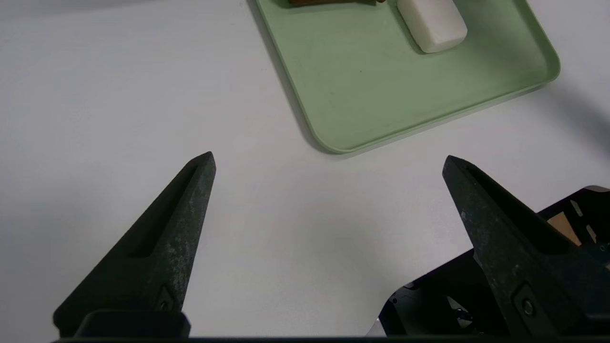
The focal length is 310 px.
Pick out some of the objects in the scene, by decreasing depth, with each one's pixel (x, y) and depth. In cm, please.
1. white block: [435, 25]; 35.7 cm
2. green tray: [358, 75]; 34.8 cm

